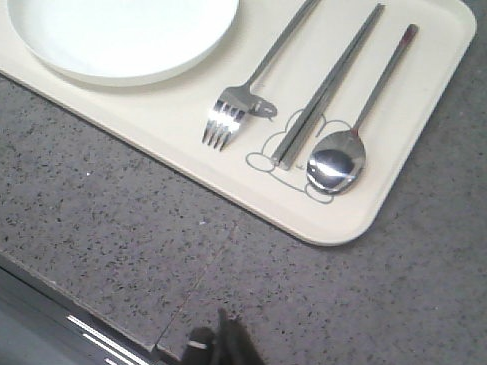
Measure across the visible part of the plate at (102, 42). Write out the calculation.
True size ≈ 14.7 cm
Edge pixels: (24, 43), (217, 43)
Size in pixels = 217 - 24 = 193 px
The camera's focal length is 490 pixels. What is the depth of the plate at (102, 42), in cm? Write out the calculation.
Distance = focal length * true size / size in pixels = 490 * 14.7 / 193 = 37.3 cm
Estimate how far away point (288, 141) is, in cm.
35.3
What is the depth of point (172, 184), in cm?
34.2
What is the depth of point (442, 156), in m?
0.357
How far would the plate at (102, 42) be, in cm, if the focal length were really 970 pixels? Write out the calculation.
Distance = focal length * true size / size in pixels = 970 * 14.7 / 193 = 73.9 cm
